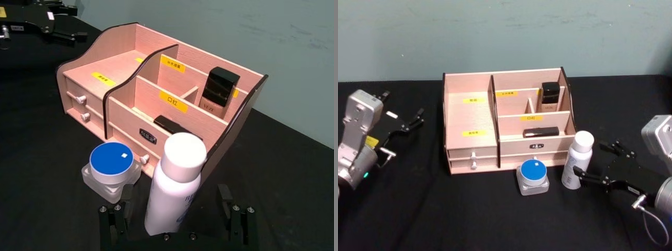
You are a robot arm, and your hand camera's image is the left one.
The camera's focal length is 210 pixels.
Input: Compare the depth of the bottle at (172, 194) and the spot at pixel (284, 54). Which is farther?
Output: spot at pixel (284, 54)
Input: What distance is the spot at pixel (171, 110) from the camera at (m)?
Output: 0.307
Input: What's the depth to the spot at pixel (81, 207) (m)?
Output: 0.259
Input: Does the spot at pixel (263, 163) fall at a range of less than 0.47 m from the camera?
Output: yes
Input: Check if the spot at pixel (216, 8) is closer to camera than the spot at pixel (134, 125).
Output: no
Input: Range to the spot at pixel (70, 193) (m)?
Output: 0.270
